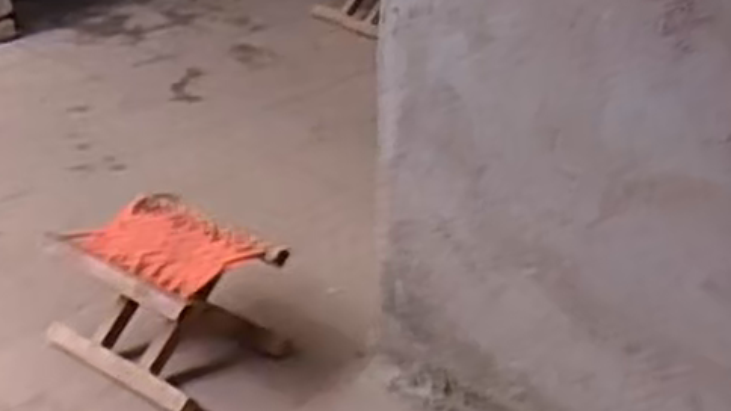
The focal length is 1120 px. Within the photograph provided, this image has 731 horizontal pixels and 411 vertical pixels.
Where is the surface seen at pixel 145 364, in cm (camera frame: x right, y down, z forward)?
(-31.2, 22.6, 156.5)

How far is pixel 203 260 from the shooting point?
1.551 m

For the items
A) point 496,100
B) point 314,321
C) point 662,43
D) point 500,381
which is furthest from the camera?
point 314,321

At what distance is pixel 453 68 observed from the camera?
4.377ft

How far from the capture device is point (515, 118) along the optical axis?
1.304 m

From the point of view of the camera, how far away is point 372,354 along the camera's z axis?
1654 millimetres

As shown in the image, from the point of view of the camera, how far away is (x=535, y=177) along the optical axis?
4.319 feet

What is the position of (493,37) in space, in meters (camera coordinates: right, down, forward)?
(0.144, -0.190, 1.278)

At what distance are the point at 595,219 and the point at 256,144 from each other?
1.179m

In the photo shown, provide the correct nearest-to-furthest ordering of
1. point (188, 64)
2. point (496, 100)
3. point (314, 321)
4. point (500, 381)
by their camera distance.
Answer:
point (496, 100), point (500, 381), point (314, 321), point (188, 64)

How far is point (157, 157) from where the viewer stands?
2235 millimetres

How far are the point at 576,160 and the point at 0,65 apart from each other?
1.952 metres

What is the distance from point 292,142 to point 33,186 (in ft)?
1.825

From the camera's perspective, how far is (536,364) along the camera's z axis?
4.686ft

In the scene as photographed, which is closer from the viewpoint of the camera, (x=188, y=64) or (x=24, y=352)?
(x=24, y=352)

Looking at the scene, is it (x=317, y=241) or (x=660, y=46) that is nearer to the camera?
(x=660, y=46)

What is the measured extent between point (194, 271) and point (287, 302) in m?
0.220

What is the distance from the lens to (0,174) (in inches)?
84.05

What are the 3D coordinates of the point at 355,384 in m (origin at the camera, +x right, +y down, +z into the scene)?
(-0.014, 0.261, 1.619)

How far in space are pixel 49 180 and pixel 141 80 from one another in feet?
2.309

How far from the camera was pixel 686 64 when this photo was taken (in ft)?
3.697

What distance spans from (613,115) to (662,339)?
0.263 m

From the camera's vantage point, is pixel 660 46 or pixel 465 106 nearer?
pixel 660 46
